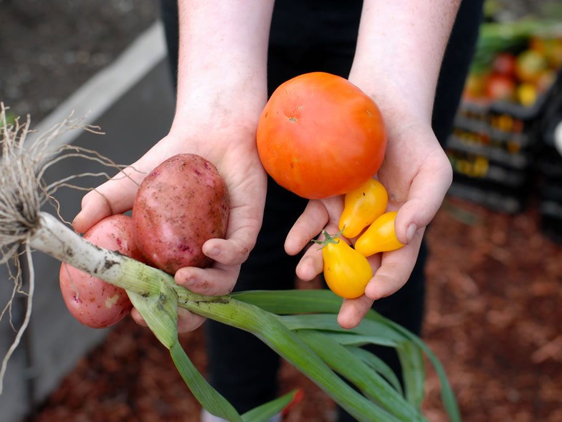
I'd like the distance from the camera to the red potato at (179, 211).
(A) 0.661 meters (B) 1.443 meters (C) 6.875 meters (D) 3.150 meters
(A)

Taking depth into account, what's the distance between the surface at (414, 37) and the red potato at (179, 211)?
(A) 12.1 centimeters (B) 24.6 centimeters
(B)

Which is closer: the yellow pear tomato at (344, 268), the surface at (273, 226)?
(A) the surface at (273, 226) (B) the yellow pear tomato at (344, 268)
(B)

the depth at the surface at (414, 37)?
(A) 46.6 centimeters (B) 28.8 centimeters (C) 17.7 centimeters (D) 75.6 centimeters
(D)

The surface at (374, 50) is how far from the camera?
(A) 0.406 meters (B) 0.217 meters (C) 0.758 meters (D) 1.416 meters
(C)

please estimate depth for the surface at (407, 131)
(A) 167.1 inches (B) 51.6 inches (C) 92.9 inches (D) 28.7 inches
(D)

